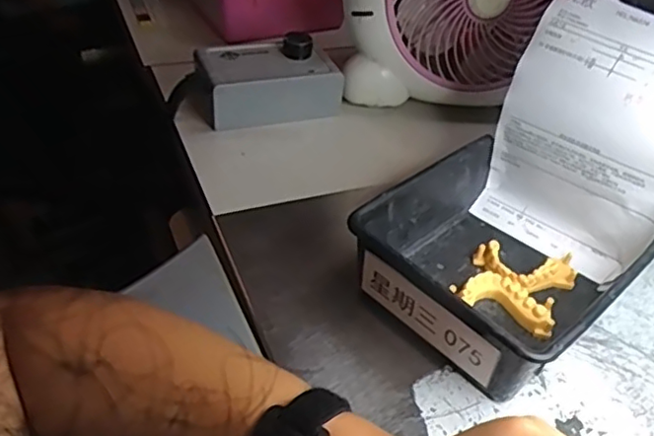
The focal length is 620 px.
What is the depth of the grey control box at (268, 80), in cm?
62.5
